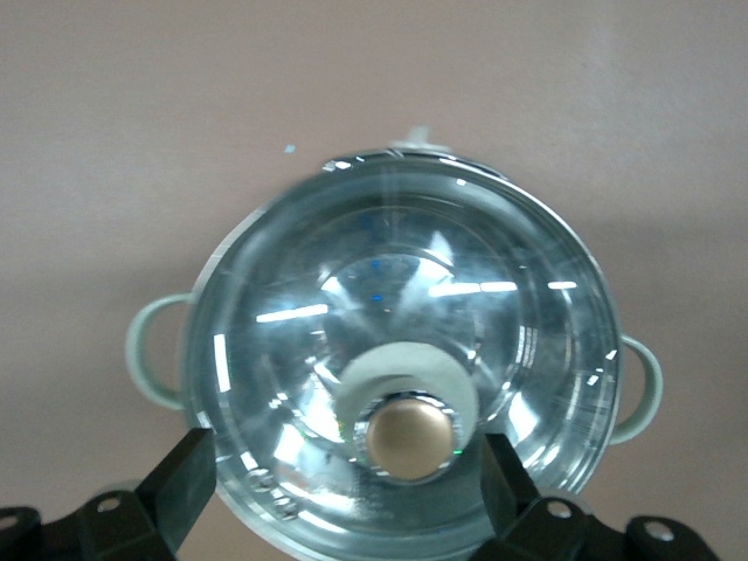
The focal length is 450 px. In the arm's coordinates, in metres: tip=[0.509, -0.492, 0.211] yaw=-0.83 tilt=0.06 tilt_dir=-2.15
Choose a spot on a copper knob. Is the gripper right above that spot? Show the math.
Copper knob: at (410, 437)
Where the gripper would land: (353, 414)
Error right in the image ≈ 0.024 m
Error up in the image ≈ -0.006 m
Image right, in the arm's axes = (cos(yaw), sin(yaw)) = (cos(-0.83), sin(-0.83)) = (0.675, -0.738)
Image up, in the arm's axes = (-sin(yaw), cos(yaw)) = (0.738, 0.675)
Move = error right × image right + error up × image up = 0.024 × (0.675, -0.738) + (-0.006) × (0.738, 0.675) = (0.012, -0.022) m
New position = tip + move = (0.509, -0.492) + (0.012, -0.022) = (0.521, -0.514) m
Distance to move = √(0.012² + (-0.022)²) = 0.025 m
Lined up (within 0.02 m)? 0.025 ≥ 0.02, so no
